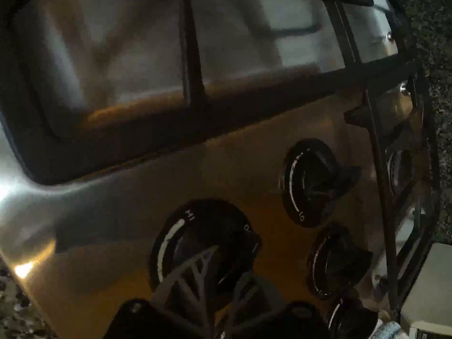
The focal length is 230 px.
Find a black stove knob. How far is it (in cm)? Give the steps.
Position in the image: (313, 179)
Edges: (284, 164), (335, 200)
Apparent span = √((335 - 284)² + (200 - 164)²) = 62 px
Physical span ≈ 4.1 cm
Depth = focal length · physical span / apparent span = 230 · 4.1 / 62 = 15.2 cm
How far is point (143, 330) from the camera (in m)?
0.066
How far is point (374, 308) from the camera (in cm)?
26.5
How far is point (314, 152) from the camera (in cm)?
16.8
